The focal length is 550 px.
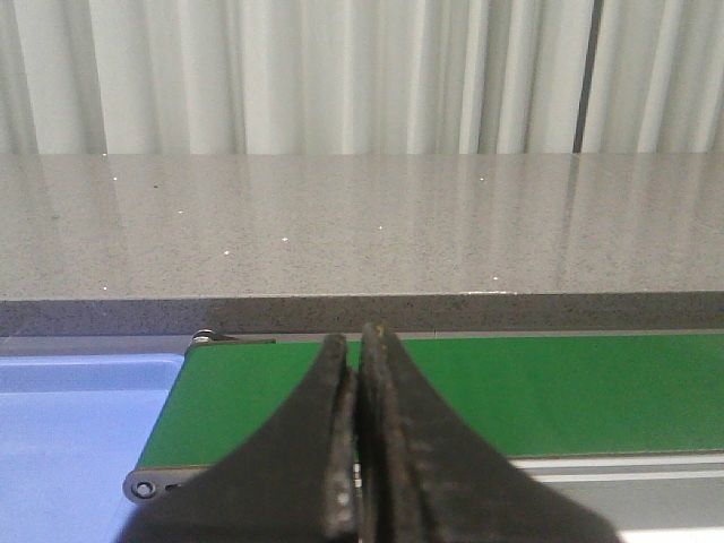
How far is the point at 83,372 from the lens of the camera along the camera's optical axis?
0.551 metres

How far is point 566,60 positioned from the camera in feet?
3.624

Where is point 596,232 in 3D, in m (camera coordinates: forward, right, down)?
(0.705, 0.295, -0.018)

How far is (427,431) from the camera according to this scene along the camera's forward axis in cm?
7.9

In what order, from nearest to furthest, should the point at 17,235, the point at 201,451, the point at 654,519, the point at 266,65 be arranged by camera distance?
the point at 201,451
the point at 654,519
the point at 17,235
the point at 266,65

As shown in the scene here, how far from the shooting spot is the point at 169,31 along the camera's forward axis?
3.496 feet

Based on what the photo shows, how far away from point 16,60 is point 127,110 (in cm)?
21.4

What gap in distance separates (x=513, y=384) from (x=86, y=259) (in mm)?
471

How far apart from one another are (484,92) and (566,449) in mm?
887

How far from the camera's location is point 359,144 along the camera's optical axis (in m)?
1.147

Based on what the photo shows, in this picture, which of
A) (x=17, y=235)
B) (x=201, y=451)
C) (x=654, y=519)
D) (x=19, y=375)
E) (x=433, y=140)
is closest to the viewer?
(x=201, y=451)

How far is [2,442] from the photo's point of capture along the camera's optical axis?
48.3 cm

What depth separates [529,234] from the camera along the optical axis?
70.0 cm

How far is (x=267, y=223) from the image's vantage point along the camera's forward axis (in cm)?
73.6

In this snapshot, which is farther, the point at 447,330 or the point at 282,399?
the point at 447,330

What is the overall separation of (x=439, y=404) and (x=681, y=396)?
16.83 inches

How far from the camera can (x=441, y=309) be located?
0.549 meters

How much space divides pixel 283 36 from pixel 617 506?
942 millimetres

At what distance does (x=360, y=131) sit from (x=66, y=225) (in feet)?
1.960

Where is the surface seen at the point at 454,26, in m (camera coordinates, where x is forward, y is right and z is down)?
(1.087, 0.178, -0.428)

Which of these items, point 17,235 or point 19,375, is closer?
point 19,375

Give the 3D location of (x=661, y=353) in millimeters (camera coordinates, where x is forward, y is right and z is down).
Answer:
(488, 260, 93)

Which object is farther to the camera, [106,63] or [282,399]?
[106,63]
